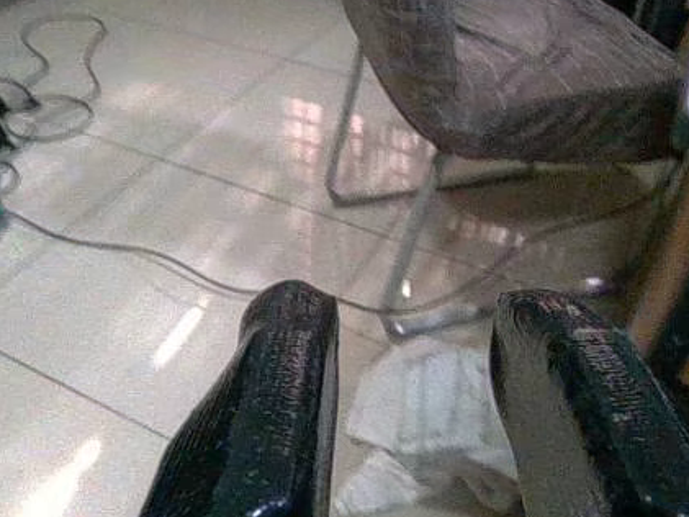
Between point 573,134 and the crumpled white pillow seen at 437,422, what's the distance in mm? Answer: Just about 411 mm.
Between point 308,440 and point 465,61, what's the distance in mm? Answer: Just about 868 mm.
Between point 87,254 and point 239,375, what's the distance in mm? Answer: Just about 1226 mm.
